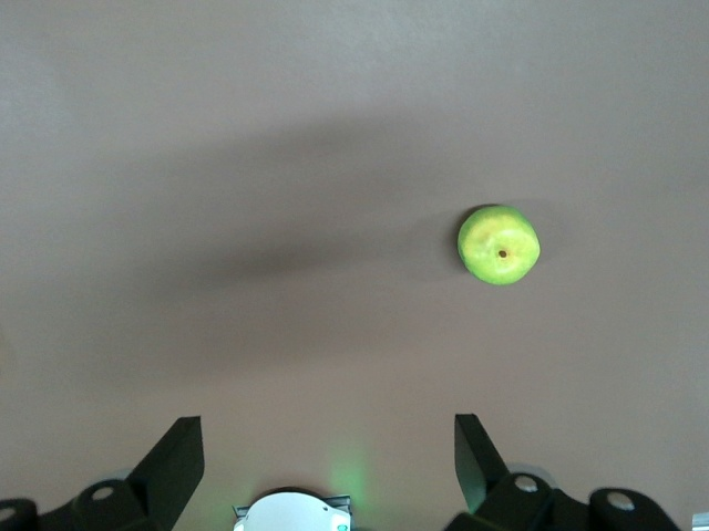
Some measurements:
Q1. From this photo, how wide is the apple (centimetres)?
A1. 8

